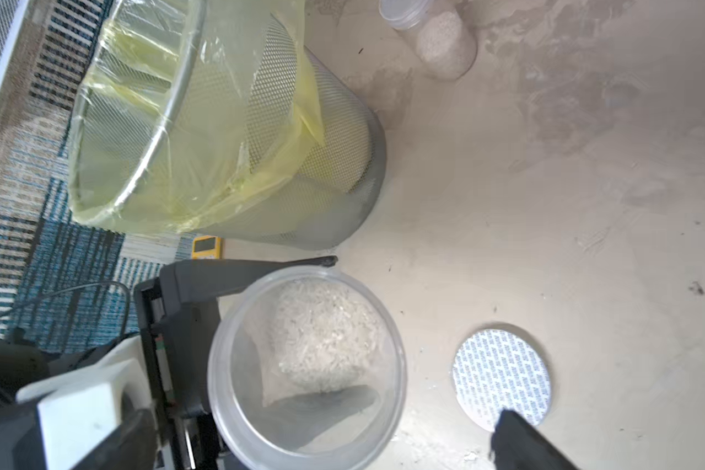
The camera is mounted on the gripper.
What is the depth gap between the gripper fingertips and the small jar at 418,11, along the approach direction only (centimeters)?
Approximately 32.9 cm

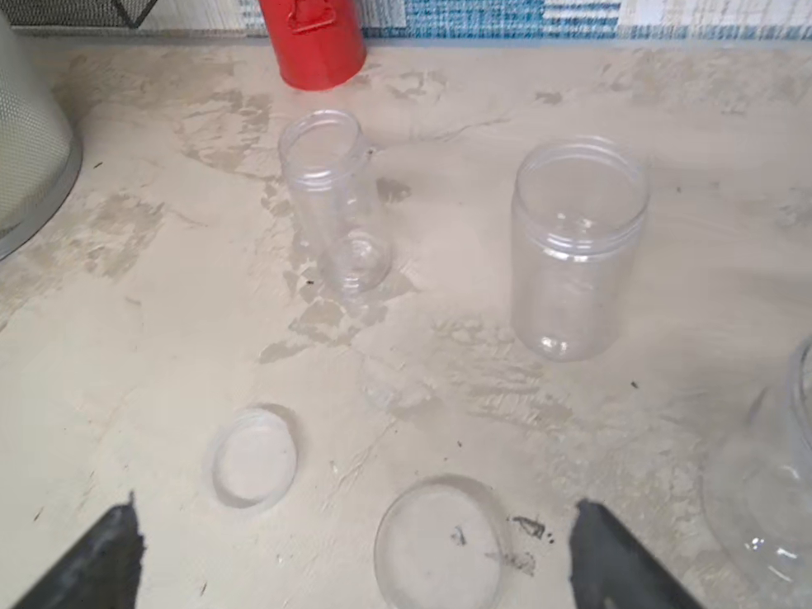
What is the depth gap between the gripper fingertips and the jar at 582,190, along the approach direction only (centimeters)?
Approximately 19.2 cm

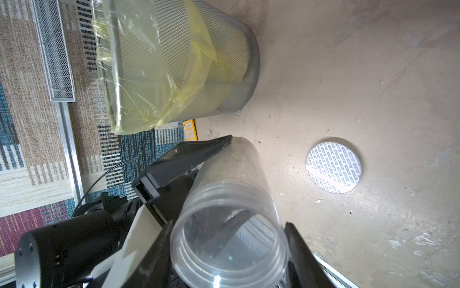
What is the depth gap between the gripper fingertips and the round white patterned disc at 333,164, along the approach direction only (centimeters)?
Approximately 17.2 cm

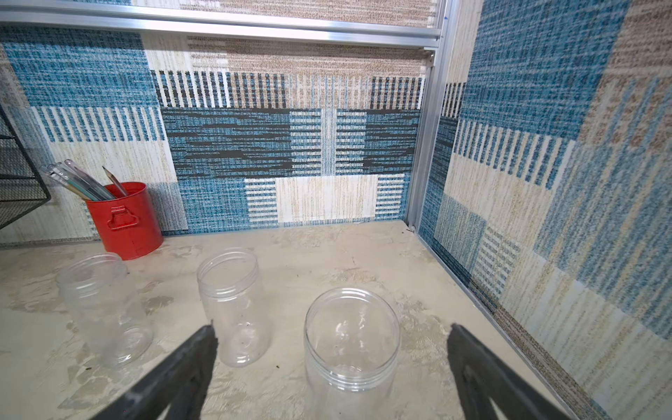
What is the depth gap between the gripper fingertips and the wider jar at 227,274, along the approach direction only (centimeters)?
Approximately 13.5 cm

